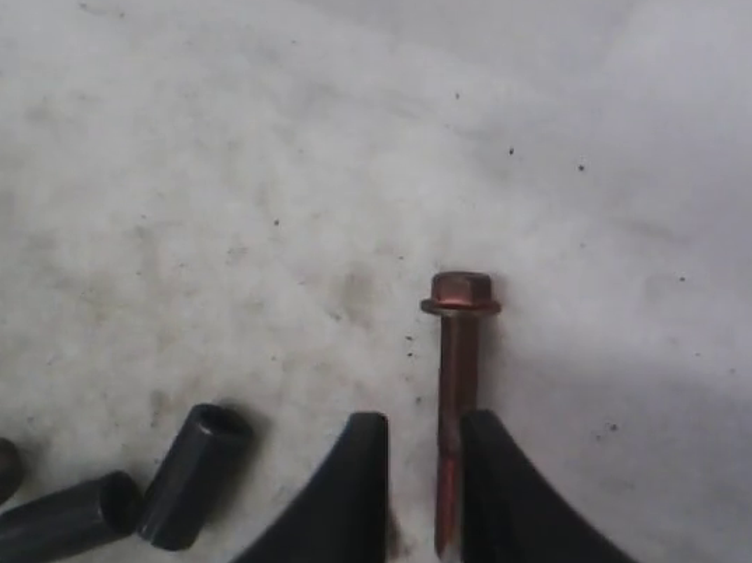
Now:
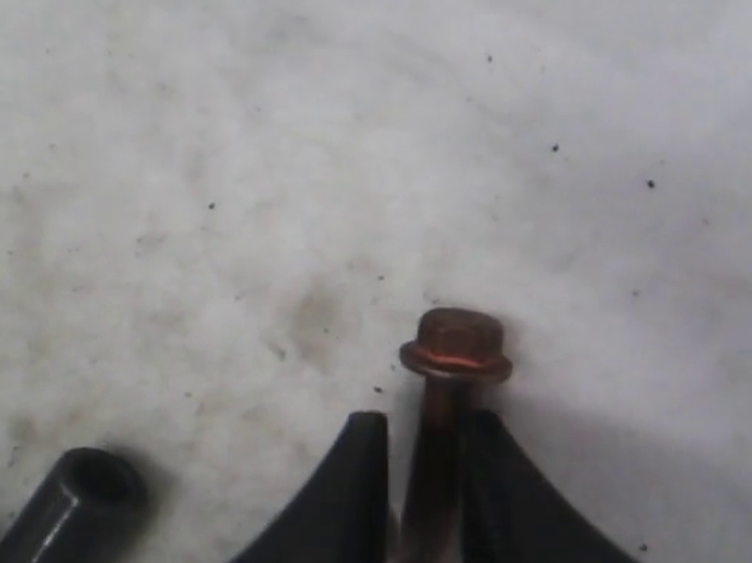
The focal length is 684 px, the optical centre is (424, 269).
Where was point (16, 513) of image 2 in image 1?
[159, 459]
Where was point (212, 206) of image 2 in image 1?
[276, 223]
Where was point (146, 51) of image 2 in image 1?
[219, 121]
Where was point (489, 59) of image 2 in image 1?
[457, 96]
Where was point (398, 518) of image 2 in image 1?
[433, 429]
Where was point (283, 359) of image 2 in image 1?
[339, 322]
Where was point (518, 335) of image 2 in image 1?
[503, 286]
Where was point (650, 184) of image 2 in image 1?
[581, 168]
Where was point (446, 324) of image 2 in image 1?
[448, 278]
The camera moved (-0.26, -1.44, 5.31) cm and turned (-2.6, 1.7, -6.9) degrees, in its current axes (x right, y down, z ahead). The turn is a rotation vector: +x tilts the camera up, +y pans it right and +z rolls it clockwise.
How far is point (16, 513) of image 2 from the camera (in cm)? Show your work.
In image 1: (159, 459)
Lens distortion: small
Without the rotation = (159, 459) rotated by (2.6, -1.7, 6.9) degrees = (119, 394)
Parallax in y = 394 - 513 = -119 px
Pixels from centre = 394 - 269 = 125 px
Depth = (focal length * move down - pixels from centre * move ahead) / parallax = (684 * (-1.44) - 125 * 5.31) / (-119) = (-984.96 - 663.75) / (-119) = -1648.71 / (-119) = 13.9 cm
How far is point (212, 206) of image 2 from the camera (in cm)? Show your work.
In image 1: (276, 223)
Lens distortion: small
Without the rotation = (276, 223) rotated by (2.6, -1.7, 6.9) degrees = (262, 172)
Parallax in x = 262 - 212 = 50 px
Pixels from centre = 262 - 424 = -162 px
Depth = (focal length * move right - pixels from centre * move ahead) / parallax = (684 * (-0.26) - (-162) * 5.31) / 50 = (-177.84 - (-860.22)) / 50 = 682.38 / 50 = 13.6 cm
